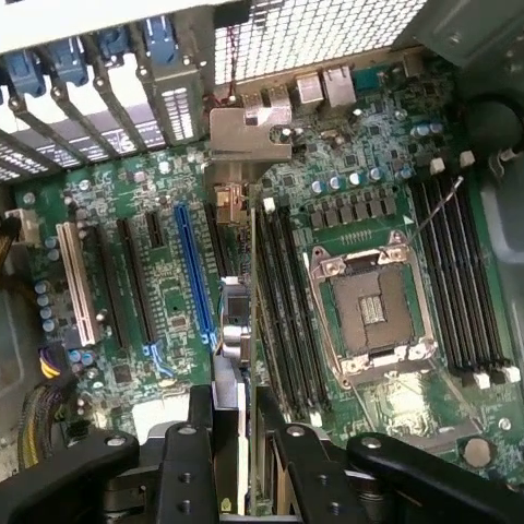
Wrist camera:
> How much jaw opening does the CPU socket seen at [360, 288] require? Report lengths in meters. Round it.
About 0.08 meters
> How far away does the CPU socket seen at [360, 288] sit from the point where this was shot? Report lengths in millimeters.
About 298 millimeters
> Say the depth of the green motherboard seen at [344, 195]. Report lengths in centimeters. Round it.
About 30 centimeters
